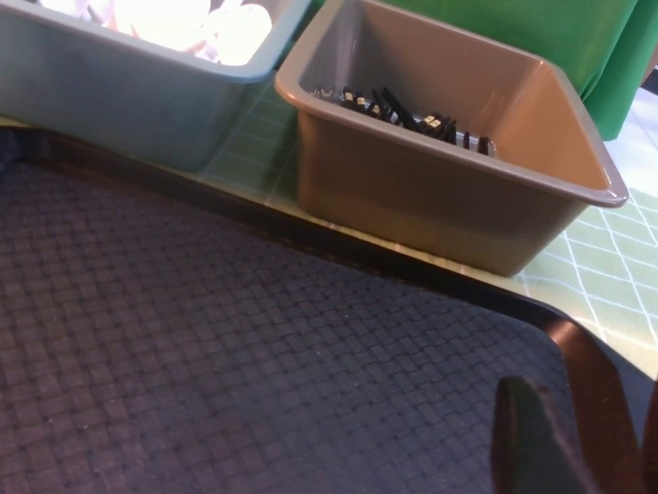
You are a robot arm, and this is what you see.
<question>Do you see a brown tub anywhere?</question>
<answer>yes</answer>
